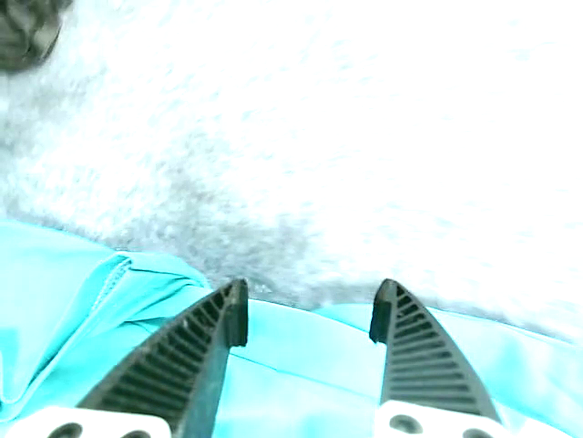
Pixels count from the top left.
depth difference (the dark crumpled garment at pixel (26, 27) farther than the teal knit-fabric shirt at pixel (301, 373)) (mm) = 97
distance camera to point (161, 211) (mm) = 231
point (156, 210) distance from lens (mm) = 232
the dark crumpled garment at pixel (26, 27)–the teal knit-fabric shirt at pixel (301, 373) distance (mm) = 292
